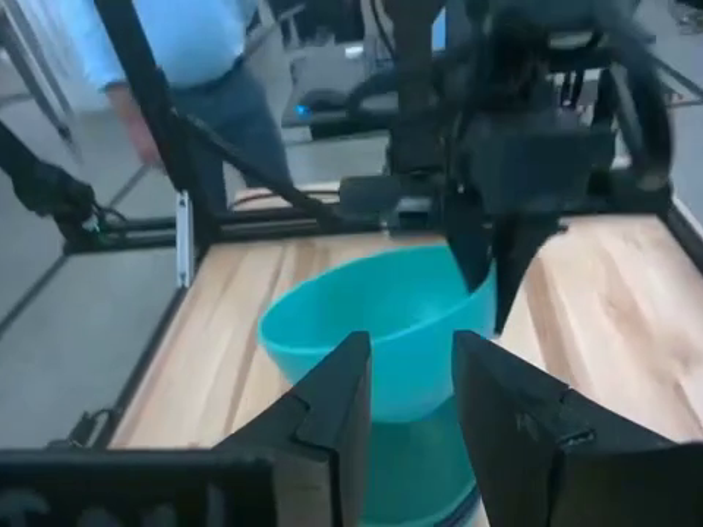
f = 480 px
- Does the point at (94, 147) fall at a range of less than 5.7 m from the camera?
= yes
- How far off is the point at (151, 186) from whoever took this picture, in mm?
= 2880
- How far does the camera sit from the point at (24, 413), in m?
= 1.663
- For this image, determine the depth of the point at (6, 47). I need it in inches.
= 132.1
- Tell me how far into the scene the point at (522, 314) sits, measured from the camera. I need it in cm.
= 59.3
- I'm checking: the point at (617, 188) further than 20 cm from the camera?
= yes
